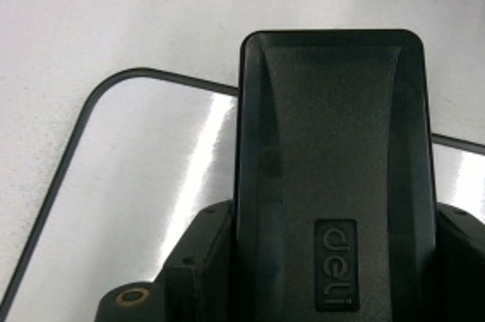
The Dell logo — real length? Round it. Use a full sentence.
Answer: The estimate for the length of the Dell logo is 0.02 m.
